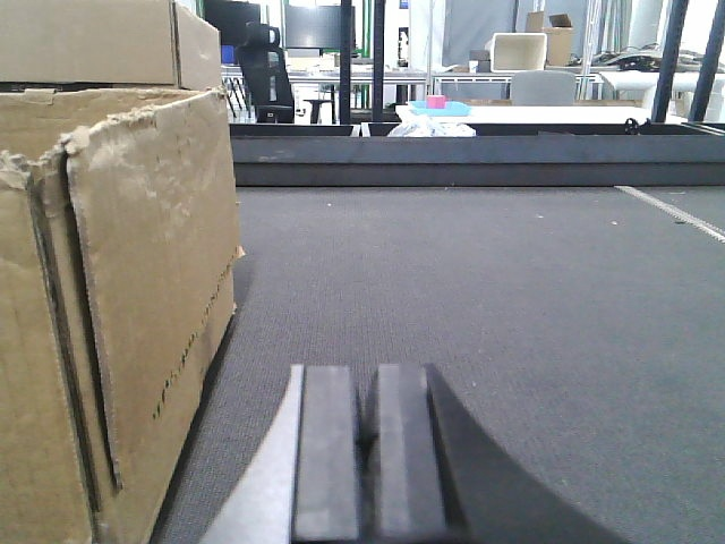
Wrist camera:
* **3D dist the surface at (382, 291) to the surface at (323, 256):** 0.116 meters.
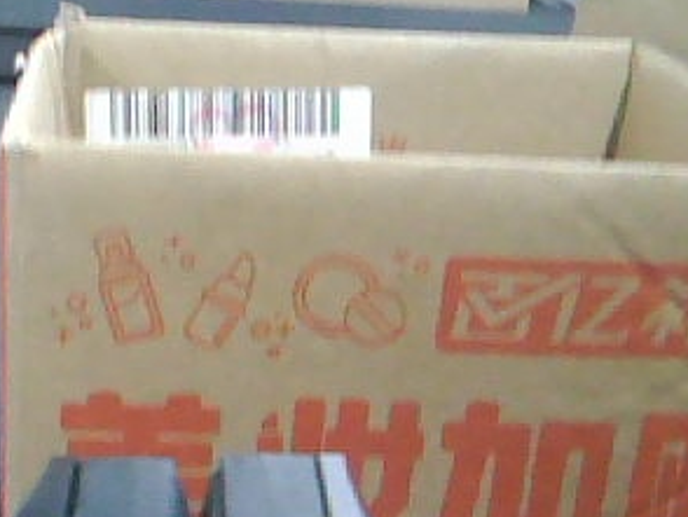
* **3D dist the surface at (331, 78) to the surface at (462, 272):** 0.142 meters.
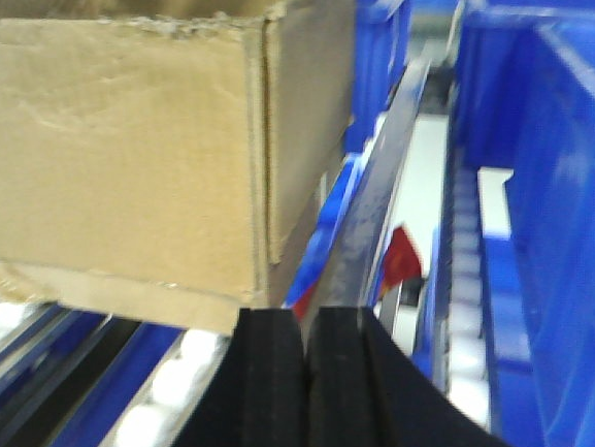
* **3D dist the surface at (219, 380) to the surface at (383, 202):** 0.378 meters.
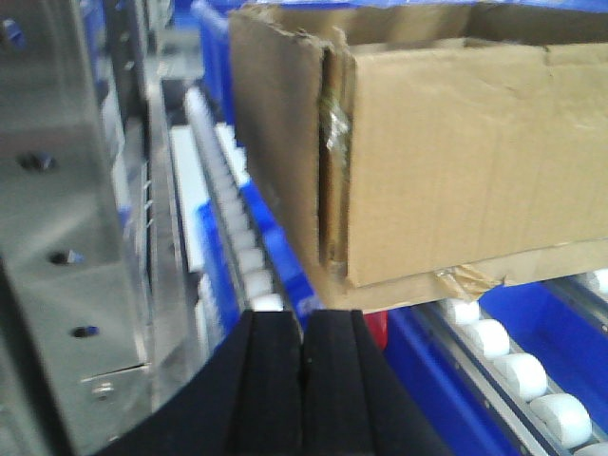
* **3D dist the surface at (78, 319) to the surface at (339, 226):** 0.157 meters.
